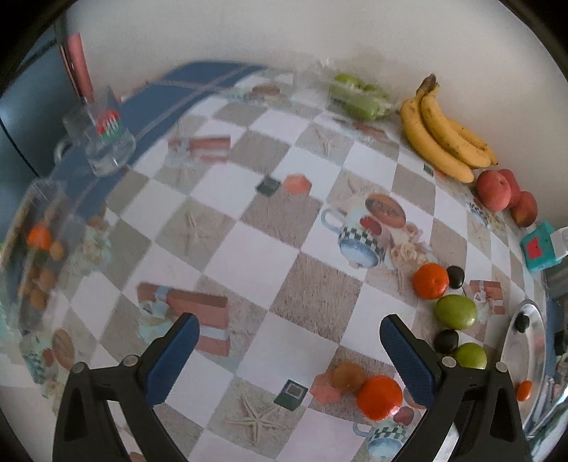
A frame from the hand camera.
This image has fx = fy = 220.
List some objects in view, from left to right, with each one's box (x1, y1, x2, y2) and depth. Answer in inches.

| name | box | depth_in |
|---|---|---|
| clear plastic bag | [294, 59, 400, 122] | 10.5 |
| green apple | [329, 74, 361, 102] | 9.8 |
| brown round nut | [331, 361, 366, 393] | 5.6 |
| yellow banana | [400, 74, 474, 183] | 10.1 |
| yellow banana | [420, 86, 491, 168] | 9.2 |
| black olive | [433, 329, 459, 355] | 6.3 |
| black olive | [447, 266, 465, 289] | 7.4 |

